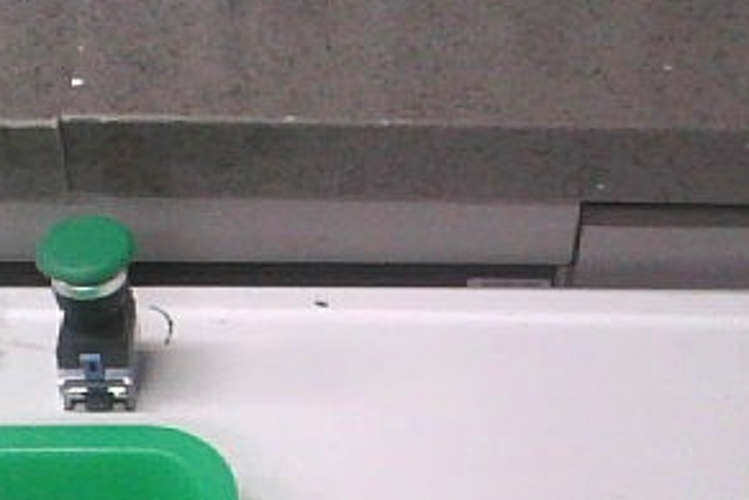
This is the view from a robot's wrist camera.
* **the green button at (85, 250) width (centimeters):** 4
